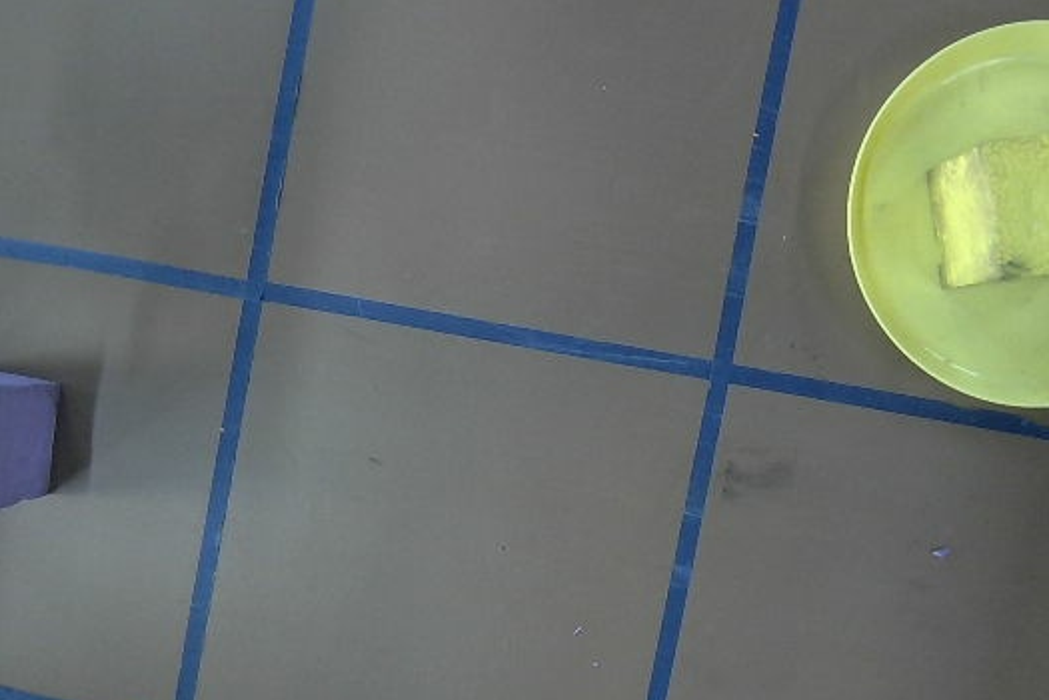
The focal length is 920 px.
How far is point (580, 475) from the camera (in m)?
0.48
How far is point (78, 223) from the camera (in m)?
0.48
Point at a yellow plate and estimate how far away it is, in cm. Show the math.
Pixel: (910, 299)
Edge pixels: (998, 27), (998, 405)
Size in the image = 405 - 27 = 378 px
True size ≈ 18.4 cm
Depth = focal length · true size / size in the image = 920 · 18.4 / 378 = 44.8 cm
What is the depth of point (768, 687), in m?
0.48
